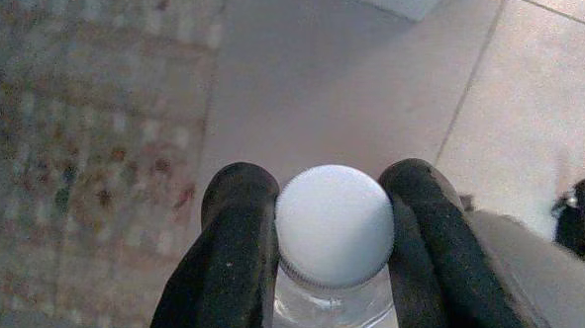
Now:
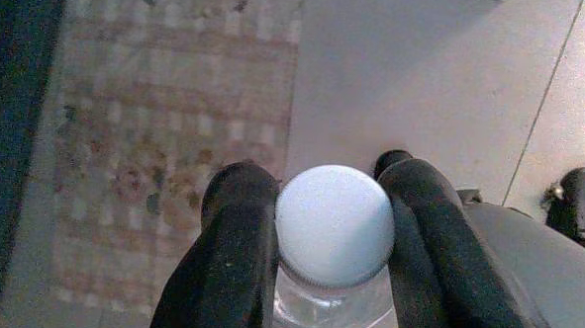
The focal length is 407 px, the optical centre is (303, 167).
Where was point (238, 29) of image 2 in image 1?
[158, 27]
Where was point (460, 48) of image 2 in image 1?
[376, 64]
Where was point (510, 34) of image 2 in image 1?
[425, 54]
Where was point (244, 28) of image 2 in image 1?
[165, 27]
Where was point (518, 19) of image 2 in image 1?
[433, 40]
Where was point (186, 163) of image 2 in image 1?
[98, 160]
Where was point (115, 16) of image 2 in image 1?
[32, 5]
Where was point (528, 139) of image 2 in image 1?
[437, 158]
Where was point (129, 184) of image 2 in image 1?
[37, 178]
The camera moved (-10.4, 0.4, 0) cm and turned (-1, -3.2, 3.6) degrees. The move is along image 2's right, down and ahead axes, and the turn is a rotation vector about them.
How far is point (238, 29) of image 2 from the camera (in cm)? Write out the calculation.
In image 1: (158, 27)
Lens distortion: small
Corrected for the turn = (158, 27) rotated by (1, 3.2, -3.6) degrees = (174, 30)
Disparity in x = 174 - 238 = -64 px
Pixels from centre = 174 - 303 = -129 px
Depth = (focal length * move right - pixels from centre * move ahead) / disparity = (407 * (-10.4) - (-129) * 0) / (-64) = (-4232.8 - 0) / (-64) = -4232.8 / (-64) = 66.1 cm
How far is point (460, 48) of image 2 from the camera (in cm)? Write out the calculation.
In image 1: (376, 64)
Lens distortion: small
Corrected for the turn = (376, 64) rotated by (1, 3.2, -3.6) degrees = (393, 50)
Disparity in x = 393 - 460 = -67 px
Pixels from centre = 393 - 303 = 90 px
Depth = (focal length * move right - pixels from centre * move ahead) / disparity = (407 * (-10.4) - 90 * 0) / (-67) = (-4232.8 - 0) / (-67) = -4232.8 / (-67) = 63.2 cm
